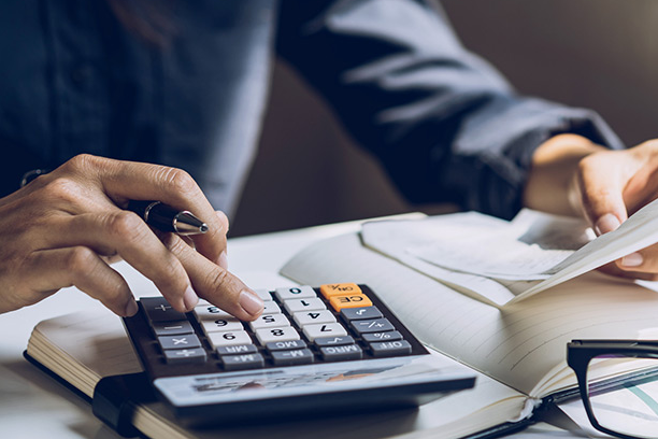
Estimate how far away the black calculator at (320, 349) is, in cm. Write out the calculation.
Endpoints: (158, 394), (471, 371)
True size ≈ 15.7 cm
Apparent size = √((471 - 158)² + (394 - 371)²) = 314 px
Focal length ≈ 930 px
Depth = focal length × true size / apparent size = 930 × 15.7 / 314 = 46.5 cm
